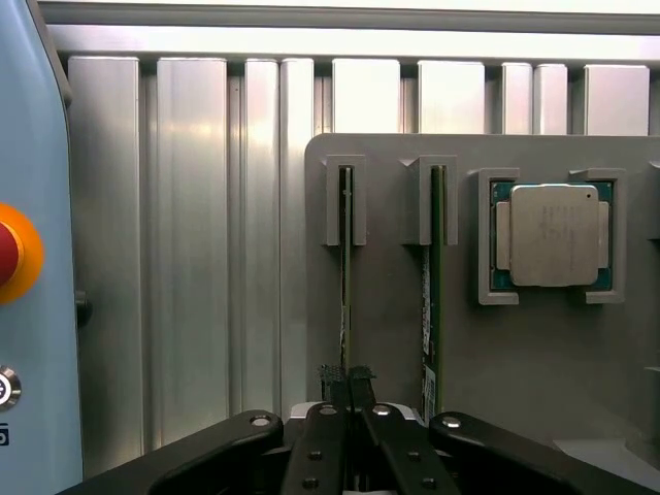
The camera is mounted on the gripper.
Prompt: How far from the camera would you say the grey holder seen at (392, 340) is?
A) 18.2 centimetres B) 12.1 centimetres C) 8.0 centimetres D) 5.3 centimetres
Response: A) 18.2 centimetres

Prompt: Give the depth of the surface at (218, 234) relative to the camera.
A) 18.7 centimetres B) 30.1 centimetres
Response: A) 18.7 centimetres

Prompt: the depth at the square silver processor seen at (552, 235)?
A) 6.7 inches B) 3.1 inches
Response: A) 6.7 inches

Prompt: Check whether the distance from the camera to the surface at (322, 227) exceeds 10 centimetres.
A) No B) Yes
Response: B) Yes

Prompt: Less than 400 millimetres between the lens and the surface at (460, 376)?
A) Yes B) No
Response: A) Yes

